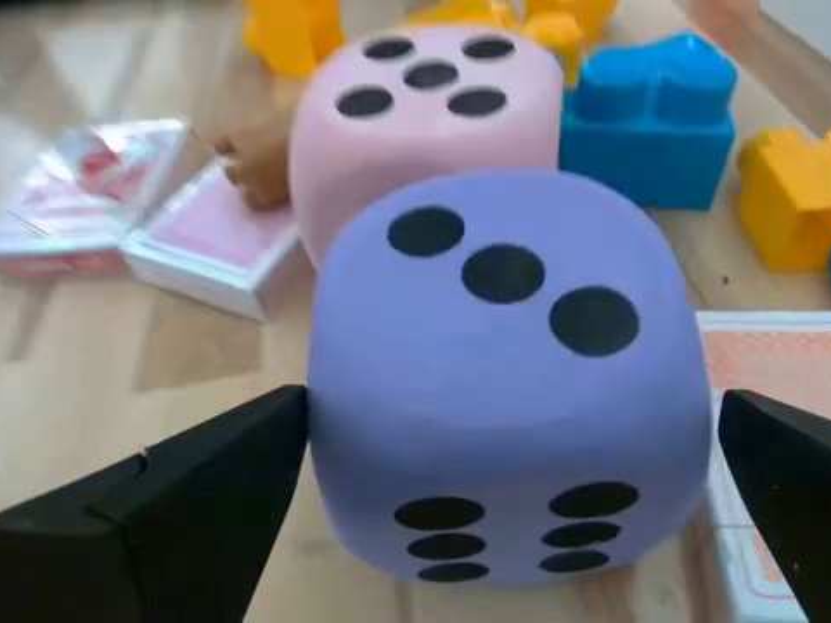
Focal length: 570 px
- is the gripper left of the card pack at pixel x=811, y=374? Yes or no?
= Yes.
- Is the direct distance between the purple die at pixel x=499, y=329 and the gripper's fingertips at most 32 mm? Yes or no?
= Yes.
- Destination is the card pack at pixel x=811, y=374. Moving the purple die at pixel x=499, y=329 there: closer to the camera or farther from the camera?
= farther
